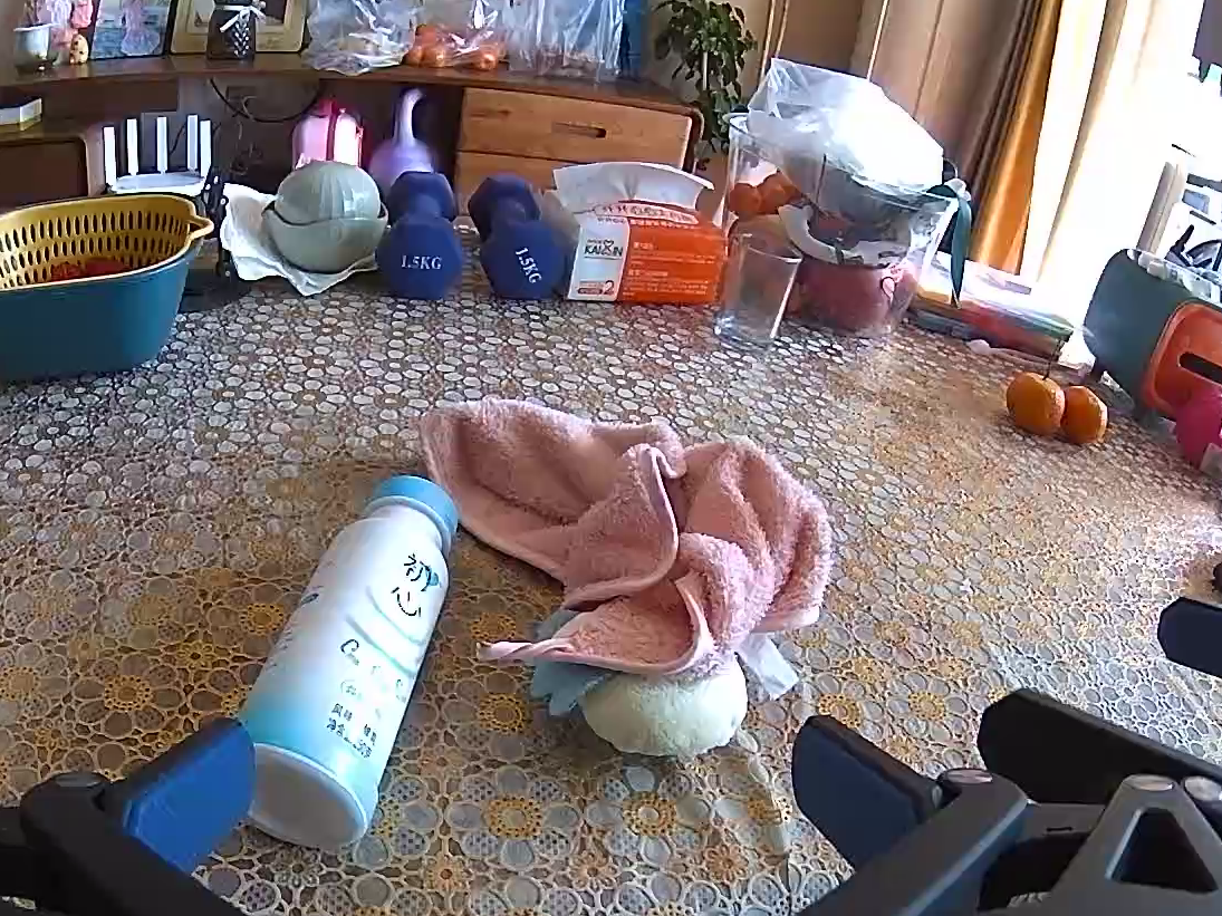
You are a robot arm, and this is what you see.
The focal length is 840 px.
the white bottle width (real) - 4.7 centimetres
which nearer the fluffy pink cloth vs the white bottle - The white bottle
